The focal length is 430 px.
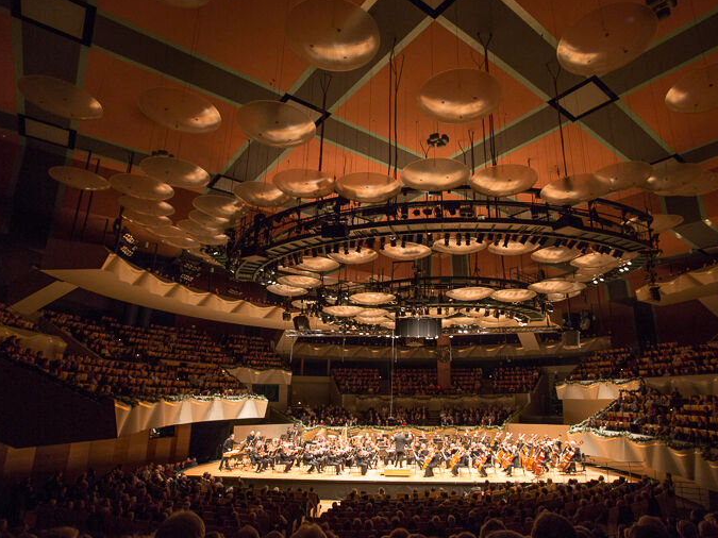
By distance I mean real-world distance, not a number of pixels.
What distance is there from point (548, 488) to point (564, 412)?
14958 mm

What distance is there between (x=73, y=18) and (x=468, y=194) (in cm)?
925

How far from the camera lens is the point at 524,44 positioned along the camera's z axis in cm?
702

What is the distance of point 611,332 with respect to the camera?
23638 mm

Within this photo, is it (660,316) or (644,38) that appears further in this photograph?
(660,316)

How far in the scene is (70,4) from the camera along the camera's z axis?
24.2ft

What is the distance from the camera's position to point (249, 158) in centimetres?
1142

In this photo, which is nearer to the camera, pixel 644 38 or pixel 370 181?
pixel 644 38

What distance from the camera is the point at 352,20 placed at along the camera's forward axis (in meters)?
4.73

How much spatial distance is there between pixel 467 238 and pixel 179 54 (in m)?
6.41

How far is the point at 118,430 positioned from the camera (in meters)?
12.0

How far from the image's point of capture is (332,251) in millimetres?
10453

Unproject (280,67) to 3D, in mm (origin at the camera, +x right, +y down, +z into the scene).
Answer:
(-1369, -3611, 8078)

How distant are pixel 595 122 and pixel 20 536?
1090cm

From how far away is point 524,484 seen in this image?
12.6 metres

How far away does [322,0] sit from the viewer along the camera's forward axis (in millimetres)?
4572

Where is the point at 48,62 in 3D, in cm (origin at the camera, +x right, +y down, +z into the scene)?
(-566, -380, 877)

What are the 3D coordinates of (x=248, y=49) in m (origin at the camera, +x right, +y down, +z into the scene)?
(-1.85, -3.77, 7.80)

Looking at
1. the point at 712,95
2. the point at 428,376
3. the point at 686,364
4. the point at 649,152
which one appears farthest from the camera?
the point at 428,376

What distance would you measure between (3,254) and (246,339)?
12472mm

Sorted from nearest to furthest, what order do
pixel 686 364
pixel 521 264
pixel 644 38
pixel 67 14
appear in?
pixel 644 38 < pixel 67 14 < pixel 686 364 < pixel 521 264

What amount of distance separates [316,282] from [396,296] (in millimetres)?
2855

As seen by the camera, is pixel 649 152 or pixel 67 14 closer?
pixel 67 14
